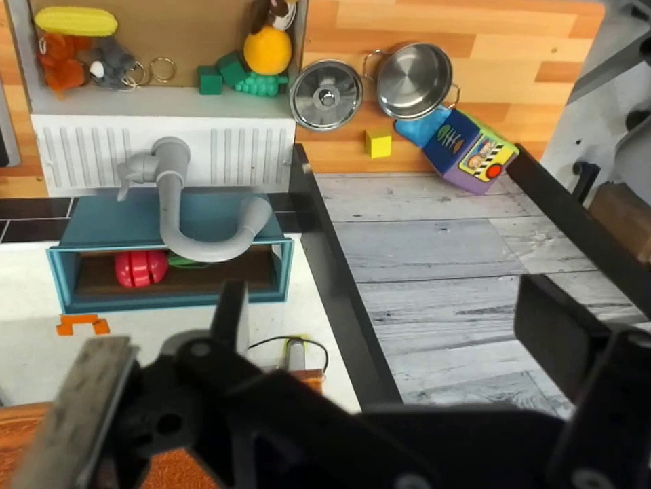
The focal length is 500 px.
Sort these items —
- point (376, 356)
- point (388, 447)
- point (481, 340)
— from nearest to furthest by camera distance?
point (388, 447) < point (376, 356) < point (481, 340)

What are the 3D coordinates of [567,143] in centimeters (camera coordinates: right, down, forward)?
(76.8, -32.1, 161.9)

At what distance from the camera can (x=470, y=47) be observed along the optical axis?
0.64 m

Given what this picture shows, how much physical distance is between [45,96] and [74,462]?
2.040 feet

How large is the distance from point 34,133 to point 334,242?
38.0 centimetres

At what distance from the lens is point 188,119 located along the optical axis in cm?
60.0

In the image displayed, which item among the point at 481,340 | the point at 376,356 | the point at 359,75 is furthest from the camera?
the point at 359,75

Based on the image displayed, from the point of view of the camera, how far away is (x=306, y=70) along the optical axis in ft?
1.94

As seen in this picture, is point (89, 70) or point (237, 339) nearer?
point (237, 339)

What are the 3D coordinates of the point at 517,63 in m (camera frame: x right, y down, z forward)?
(0.253, -0.239, 0.670)

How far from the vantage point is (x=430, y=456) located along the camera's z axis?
8.4 cm

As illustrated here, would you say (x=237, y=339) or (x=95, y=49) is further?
(x=95, y=49)

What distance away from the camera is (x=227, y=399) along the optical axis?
0.10m

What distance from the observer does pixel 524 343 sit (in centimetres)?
16.4

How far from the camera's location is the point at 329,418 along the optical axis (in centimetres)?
8.8

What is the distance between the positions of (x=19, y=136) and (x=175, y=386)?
58.5cm

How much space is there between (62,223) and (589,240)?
2.138ft

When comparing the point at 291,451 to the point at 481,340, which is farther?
the point at 481,340

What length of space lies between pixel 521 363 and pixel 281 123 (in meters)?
0.39

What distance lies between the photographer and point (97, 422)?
89mm

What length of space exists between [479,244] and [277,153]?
0.28 metres

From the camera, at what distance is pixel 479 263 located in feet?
1.99

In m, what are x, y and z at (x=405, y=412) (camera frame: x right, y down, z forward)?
(0.016, 0.034, 0.102)
